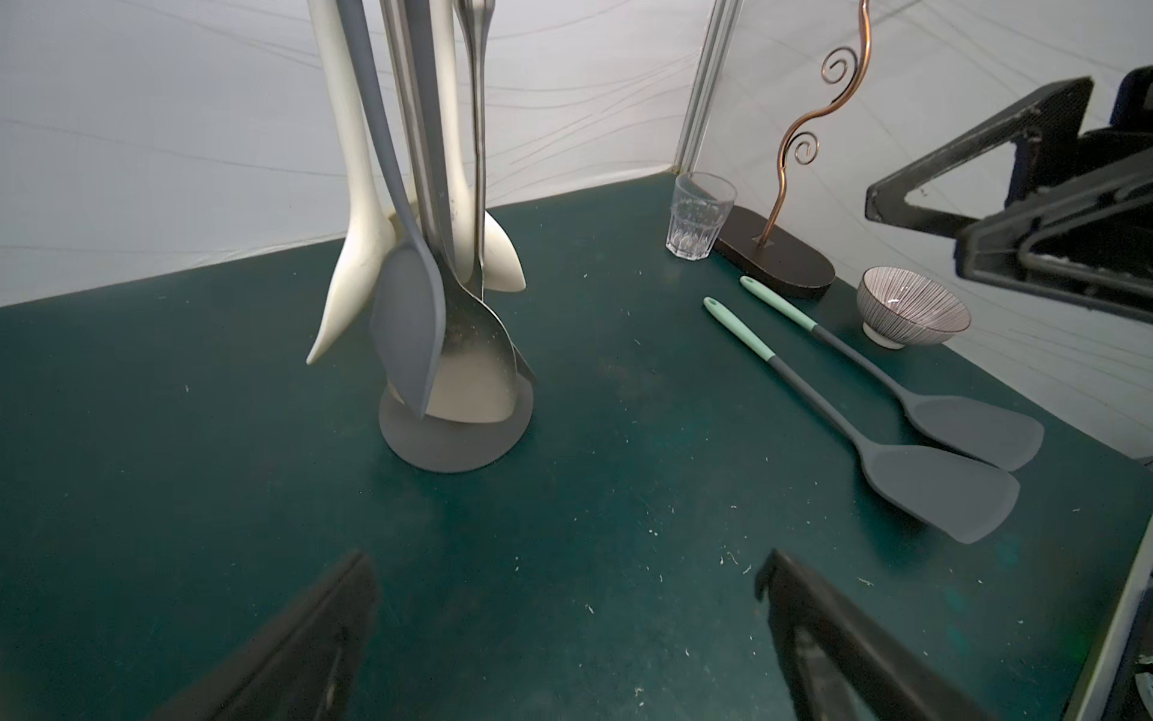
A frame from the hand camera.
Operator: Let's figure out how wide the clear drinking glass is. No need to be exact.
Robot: 7 cm
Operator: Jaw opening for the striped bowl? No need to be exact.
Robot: 12 cm
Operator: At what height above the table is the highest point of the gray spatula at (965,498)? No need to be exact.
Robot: 4 cm
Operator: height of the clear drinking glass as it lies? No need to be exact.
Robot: 8 cm
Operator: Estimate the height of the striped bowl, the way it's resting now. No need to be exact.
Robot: 6 cm
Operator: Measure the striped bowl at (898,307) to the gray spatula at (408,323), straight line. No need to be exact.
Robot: 55 cm
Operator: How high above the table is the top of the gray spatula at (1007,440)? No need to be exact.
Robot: 4 cm
